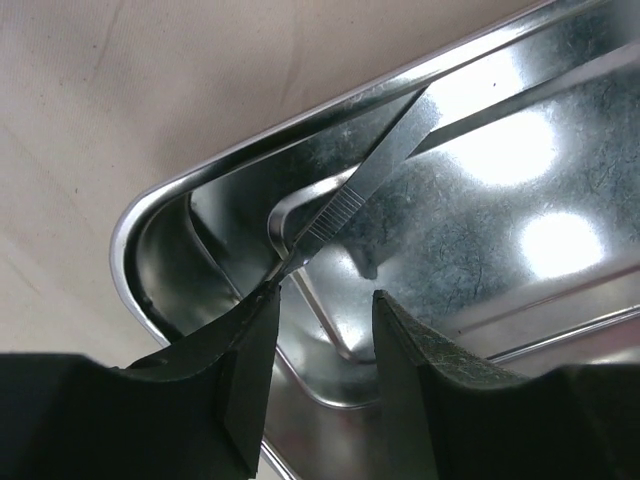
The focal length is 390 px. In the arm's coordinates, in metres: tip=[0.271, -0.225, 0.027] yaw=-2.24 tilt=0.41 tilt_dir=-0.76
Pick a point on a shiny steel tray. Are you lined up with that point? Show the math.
Shiny steel tray: at (501, 234)
Spot straight below the gripper: (323, 274)
Error right in the image ≈ 0.071 m
Error up in the image ≈ 0.018 m
Image right, in the arm's axes = (cos(yaw), sin(yaw)) = (cos(-2.24), sin(-2.24)) = (-0.620, -0.784)
Image up, in the arm's axes = (-sin(yaw), cos(yaw)) = (0.784, -0.620)
Move = error right * image right + error up * image up = 0.071 * (-0.620, -0.784) + 0.018 * (0.784, -0.620) = (-0.030, -0.067) m
Goal = tip + move = (0.271, -0.225) + (-0.030, -0.067) = (0.241, -0.292) m
Distance to move = sqrt((-0.030)^2 + (-0.067)^2) = 0.073 m
Lined up (within 0.02 m)? 0.073 >= 0.02, so no
